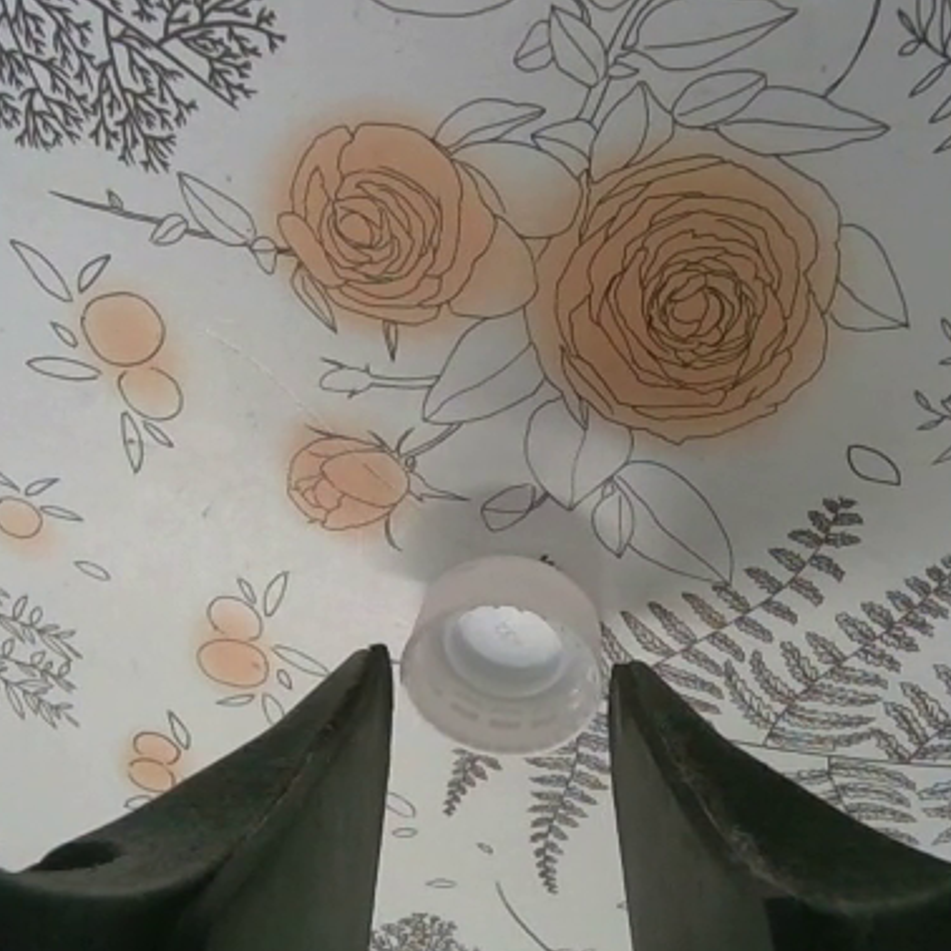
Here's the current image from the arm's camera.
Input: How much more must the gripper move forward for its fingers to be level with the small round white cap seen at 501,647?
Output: 5 mm
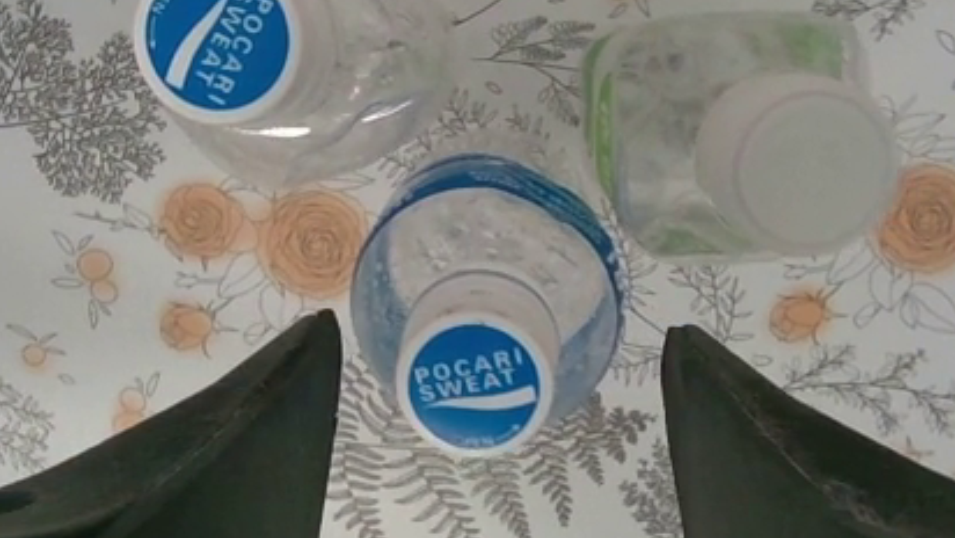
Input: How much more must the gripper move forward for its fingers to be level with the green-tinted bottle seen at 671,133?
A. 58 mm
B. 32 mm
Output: A
